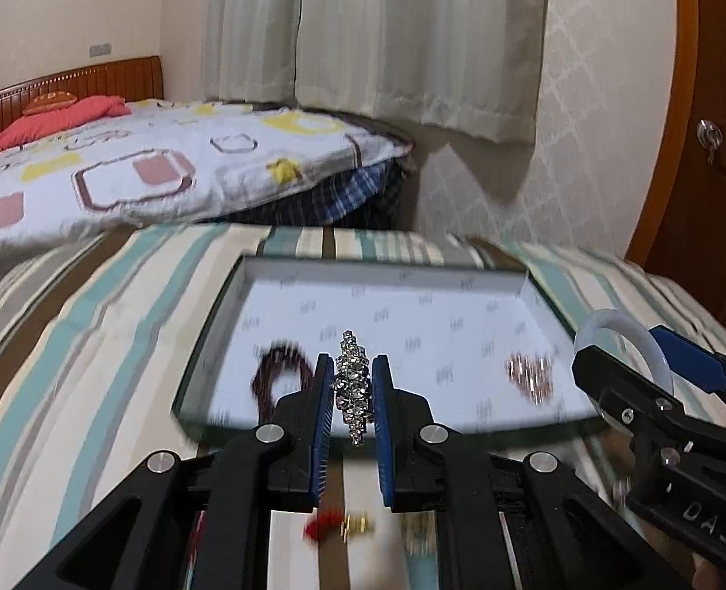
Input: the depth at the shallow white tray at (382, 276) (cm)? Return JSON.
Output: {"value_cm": 38.2}
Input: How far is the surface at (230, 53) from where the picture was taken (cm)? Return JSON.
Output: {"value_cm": 118.6}
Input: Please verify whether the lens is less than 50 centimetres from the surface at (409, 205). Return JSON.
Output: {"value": false}
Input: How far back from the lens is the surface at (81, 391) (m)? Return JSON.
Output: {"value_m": 0.216}
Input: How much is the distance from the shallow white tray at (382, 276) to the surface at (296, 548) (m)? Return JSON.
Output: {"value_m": 0.281}
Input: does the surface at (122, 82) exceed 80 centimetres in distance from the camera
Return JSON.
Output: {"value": true}
